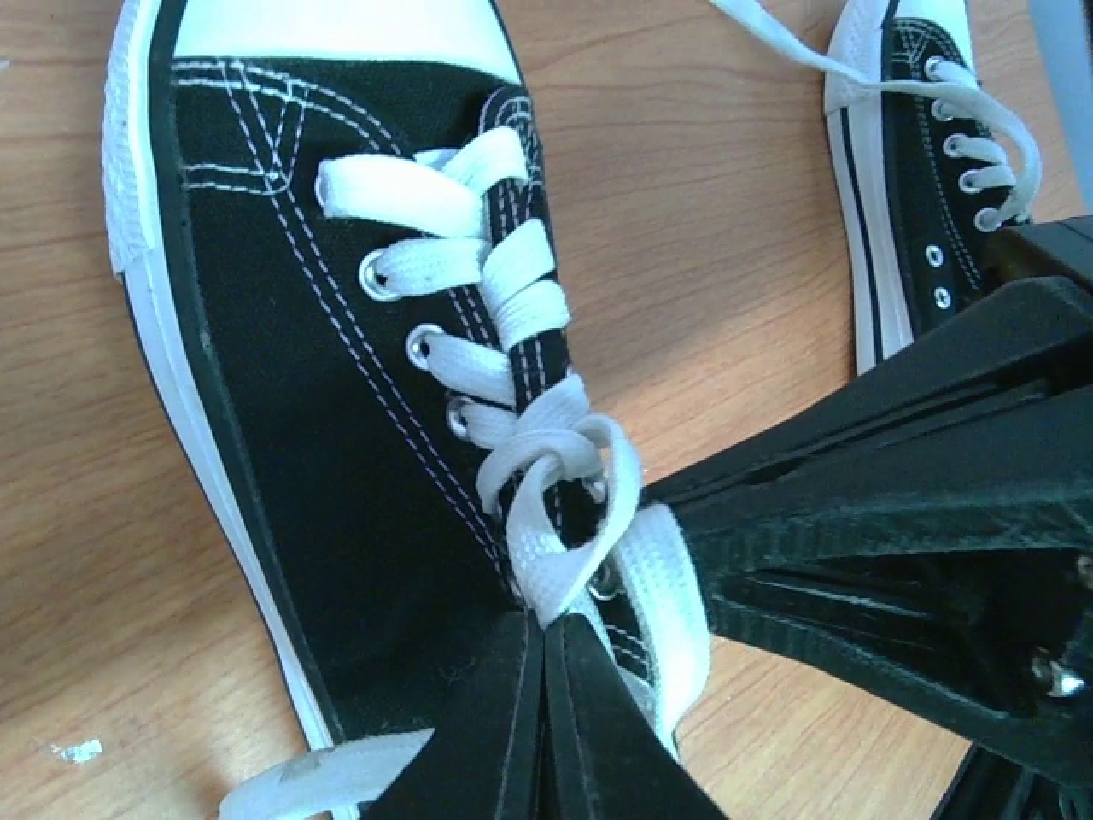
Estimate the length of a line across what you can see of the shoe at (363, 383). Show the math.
Real size ≈ 7.6 cm
Edges: (182, 446), (568, 312)
Size in the image = √((568 - 182)² + (446 - 312)²) = 409 px
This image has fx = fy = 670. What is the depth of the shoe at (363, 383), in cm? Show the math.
Distance from the camera = focal length · real size / size in the image = 670 · 7.6 / 409 = 12.4 cm
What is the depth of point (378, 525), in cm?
12.7
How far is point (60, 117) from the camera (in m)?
0.130
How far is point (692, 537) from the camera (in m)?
0.101
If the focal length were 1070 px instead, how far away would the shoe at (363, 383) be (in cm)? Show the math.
Distance from the camera = focal length · real size / size in the image = 1070 · 7.6 / 409 = 19.9 cm
